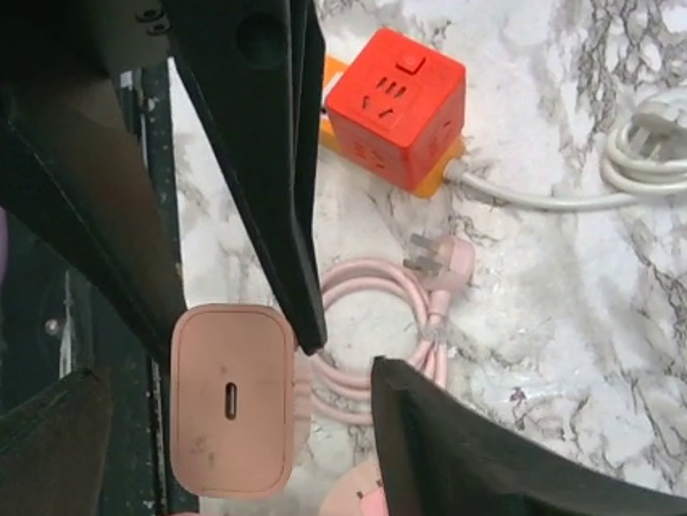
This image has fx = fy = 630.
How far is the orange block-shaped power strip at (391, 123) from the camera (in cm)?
35.7
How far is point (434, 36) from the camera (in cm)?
45.4
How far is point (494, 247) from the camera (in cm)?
40.1
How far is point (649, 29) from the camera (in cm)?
40.7
